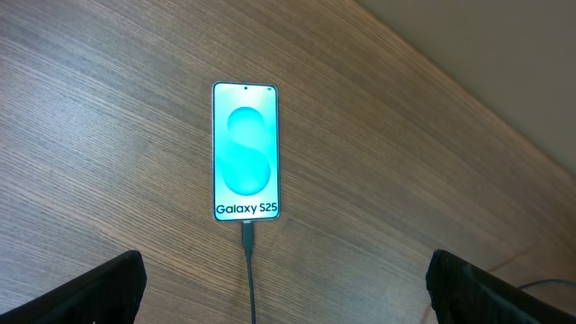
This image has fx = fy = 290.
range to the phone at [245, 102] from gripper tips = 251mm
